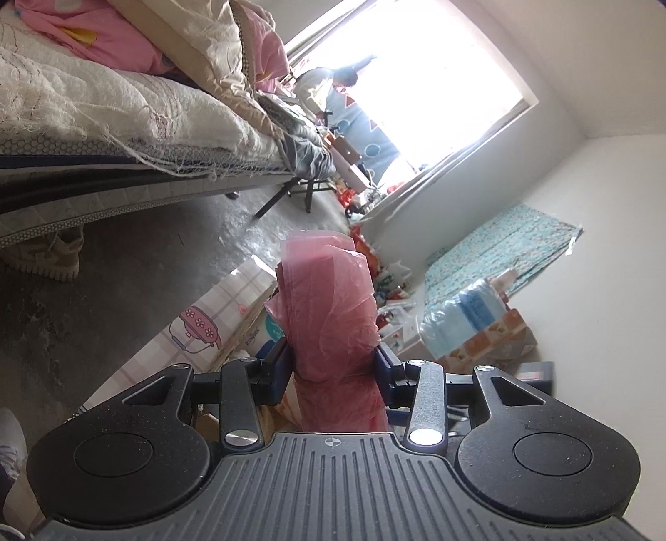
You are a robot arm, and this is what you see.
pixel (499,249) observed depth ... 79.2 inches
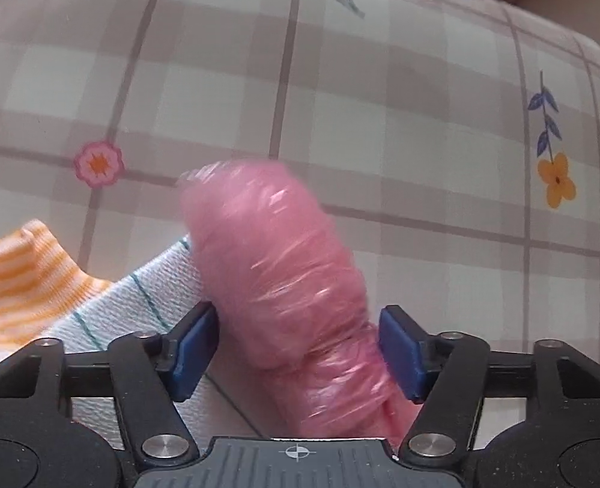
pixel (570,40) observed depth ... 10.9 inches
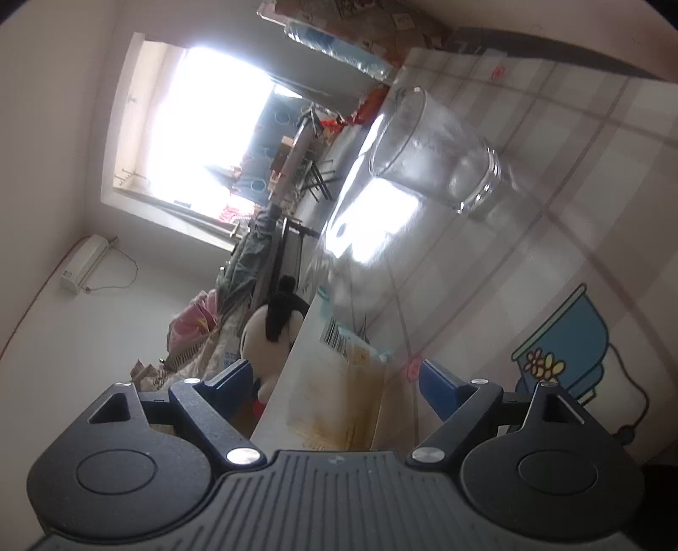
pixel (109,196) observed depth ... 114.0 inches
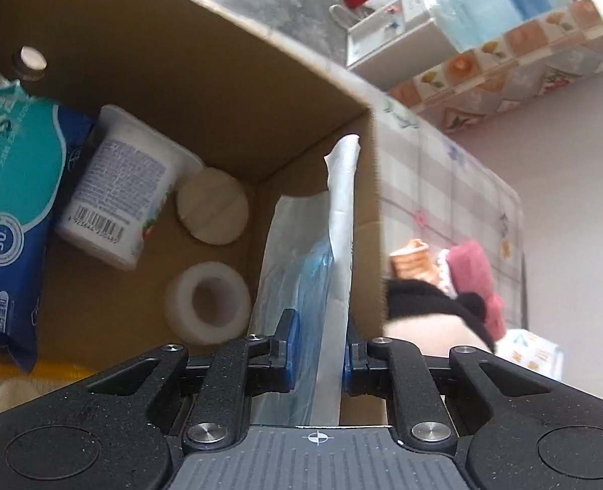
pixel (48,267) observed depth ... 6.6 inches
